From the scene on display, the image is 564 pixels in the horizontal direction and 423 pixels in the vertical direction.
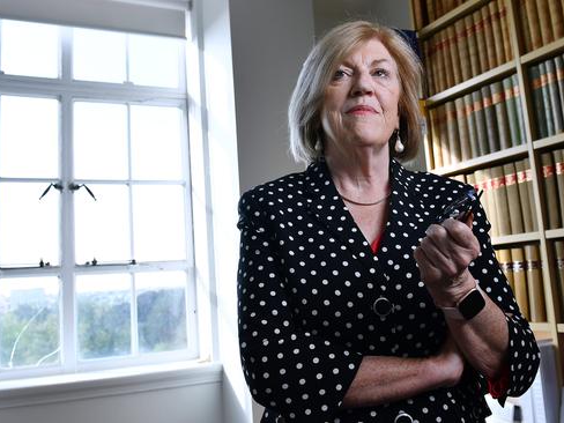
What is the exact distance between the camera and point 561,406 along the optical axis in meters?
1.83

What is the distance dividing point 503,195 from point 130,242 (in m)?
1.82

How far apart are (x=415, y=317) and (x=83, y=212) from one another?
7.39ft

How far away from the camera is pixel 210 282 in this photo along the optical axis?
2.83 metres

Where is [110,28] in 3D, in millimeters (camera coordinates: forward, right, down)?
(2910, -899, -960)

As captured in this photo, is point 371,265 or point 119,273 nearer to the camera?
point 371,265

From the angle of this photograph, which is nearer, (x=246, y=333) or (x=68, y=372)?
(x=246, y=333)

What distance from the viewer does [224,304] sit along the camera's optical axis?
2.74 m

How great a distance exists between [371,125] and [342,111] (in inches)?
2.4

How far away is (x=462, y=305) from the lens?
807 mm

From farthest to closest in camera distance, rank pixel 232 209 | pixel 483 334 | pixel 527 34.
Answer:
pixel 232 209
pixel 527 34
pixel 483 334

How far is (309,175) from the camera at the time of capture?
1039 millimetres

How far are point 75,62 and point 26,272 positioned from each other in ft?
3.61

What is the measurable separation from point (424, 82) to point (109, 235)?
5.62 ft

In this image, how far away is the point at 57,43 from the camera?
2.87 metres

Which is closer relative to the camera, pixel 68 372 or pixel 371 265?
pixel 371 265

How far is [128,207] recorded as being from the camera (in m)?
2.89

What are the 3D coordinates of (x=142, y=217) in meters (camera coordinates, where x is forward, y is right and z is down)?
(2.92, -0.73, 0.03)

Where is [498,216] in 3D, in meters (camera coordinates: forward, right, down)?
(2.10, 0.83, 0.02)

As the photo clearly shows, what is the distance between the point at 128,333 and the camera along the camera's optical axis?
2.79 meters

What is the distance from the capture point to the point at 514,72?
2039mm

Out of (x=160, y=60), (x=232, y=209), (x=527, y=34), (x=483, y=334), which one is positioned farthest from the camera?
(x=160, y=60)

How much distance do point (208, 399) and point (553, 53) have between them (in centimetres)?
210
